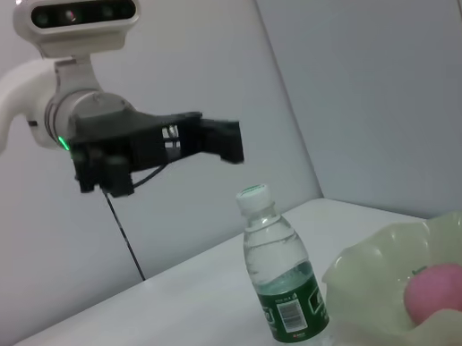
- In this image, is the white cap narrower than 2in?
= yes
